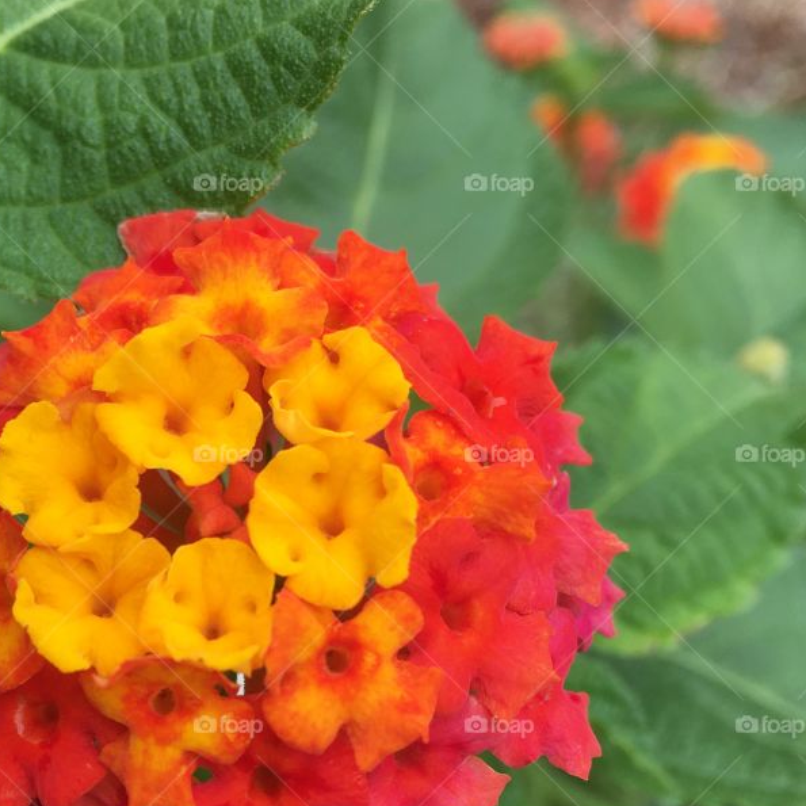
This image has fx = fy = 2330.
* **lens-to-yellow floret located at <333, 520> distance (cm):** 12.8
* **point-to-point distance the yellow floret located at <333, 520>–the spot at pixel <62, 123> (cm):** 3.1
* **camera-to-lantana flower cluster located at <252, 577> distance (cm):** 12.6
